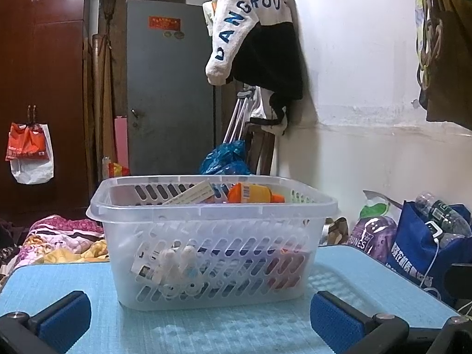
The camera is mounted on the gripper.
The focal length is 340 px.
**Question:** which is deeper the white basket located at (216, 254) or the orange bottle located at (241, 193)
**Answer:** orange bottle

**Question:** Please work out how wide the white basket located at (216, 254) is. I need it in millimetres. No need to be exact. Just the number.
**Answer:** 243

